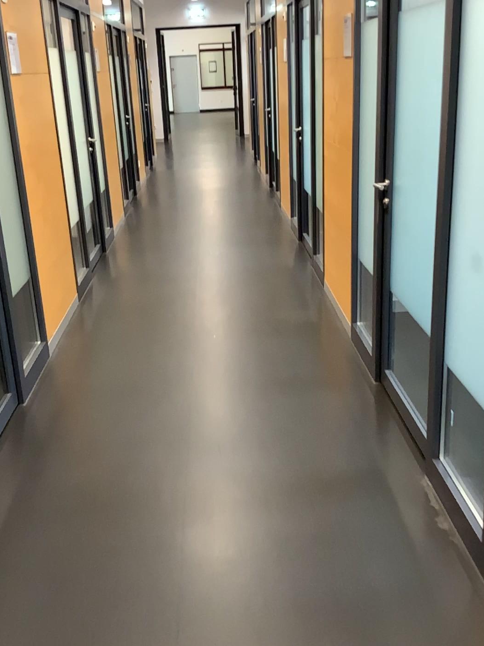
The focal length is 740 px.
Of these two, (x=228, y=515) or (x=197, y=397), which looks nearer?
(x=228, y=515)

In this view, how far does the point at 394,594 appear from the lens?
228 cm

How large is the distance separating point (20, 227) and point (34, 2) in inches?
58.8

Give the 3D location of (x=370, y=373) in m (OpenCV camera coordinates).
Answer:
(0.66, 0.26, 3.81)

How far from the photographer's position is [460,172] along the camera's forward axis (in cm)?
241

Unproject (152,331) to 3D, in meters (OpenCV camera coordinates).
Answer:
(-0.56, 0.05, 4.63)

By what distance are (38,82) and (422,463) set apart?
3083mm

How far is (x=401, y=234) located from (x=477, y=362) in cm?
202

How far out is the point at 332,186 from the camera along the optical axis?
4634 millimetres

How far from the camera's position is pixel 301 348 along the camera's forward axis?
4.24 meters

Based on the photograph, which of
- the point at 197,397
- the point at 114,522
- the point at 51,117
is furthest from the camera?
the point at 51,117

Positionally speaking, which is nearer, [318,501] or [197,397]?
[318,501]

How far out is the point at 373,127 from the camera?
3.82m

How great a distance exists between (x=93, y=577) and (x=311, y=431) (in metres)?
1.24

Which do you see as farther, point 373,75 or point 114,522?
point 373,75

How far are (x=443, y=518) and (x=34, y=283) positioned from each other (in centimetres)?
259

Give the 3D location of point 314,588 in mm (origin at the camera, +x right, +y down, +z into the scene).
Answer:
(229, 830, 2317)

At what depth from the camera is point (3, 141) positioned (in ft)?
11.7

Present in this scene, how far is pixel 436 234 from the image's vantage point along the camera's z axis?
2.57m

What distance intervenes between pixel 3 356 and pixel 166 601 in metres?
1.71

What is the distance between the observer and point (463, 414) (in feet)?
10.3

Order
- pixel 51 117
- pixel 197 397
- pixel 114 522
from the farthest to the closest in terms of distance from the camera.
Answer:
pixel 51 117 > pixel 197 397 > pixel 114 522

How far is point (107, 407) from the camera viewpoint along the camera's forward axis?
3.61 meters
